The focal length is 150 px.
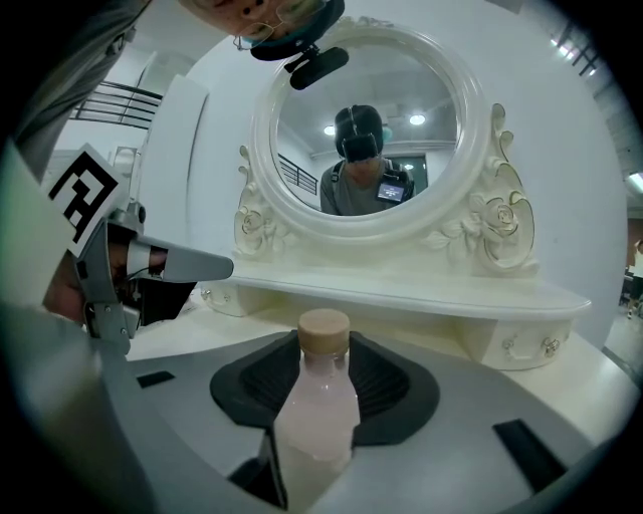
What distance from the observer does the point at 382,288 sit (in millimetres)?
166

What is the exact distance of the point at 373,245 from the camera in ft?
0.810

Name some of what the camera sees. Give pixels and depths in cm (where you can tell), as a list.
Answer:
- small container [316, 412]
- raised shelf [422, 291]: 15.3 cm

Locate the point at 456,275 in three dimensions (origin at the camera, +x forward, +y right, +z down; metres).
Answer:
(0.202, 0.219, 0.031)

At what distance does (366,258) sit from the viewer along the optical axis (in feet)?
0.861

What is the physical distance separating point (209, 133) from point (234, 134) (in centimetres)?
28.3

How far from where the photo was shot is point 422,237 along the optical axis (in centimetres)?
21.7

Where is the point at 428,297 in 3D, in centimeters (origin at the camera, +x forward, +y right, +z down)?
(13.1, 10.5, 4.1)

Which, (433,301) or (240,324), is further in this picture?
(240,324)

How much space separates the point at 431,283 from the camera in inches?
7.50

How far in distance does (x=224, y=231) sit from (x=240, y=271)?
28.8 cm

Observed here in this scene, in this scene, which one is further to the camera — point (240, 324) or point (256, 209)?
point (256, 209)

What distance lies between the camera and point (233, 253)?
15.81 inches

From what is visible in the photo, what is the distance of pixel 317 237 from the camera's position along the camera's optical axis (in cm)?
28.3

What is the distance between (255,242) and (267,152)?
23.5 cm

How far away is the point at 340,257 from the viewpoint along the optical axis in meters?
0.283

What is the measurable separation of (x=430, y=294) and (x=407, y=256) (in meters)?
0.105

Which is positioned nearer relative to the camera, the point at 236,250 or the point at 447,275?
the point at 447,275
